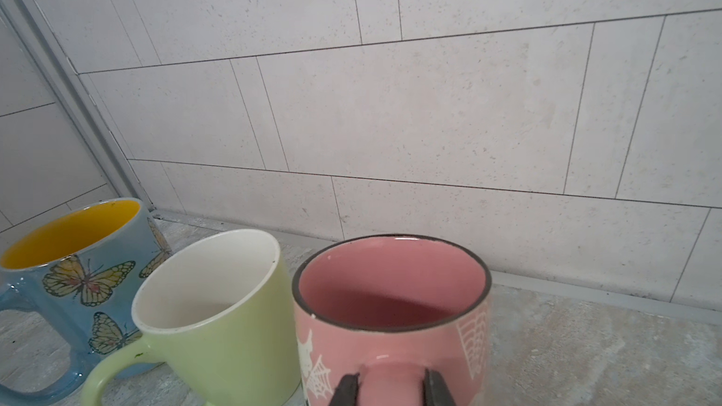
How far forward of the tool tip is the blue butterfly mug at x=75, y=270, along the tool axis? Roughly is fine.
approximately 11 centimetres
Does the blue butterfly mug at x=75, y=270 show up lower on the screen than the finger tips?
no
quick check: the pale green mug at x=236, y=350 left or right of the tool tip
left
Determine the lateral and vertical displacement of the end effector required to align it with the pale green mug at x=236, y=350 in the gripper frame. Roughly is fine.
8 centimetres left / 5 centimetres down
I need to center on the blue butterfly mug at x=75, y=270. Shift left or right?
left
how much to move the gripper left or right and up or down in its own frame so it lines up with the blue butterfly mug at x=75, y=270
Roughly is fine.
20 centimetres left / 4 centimetres down
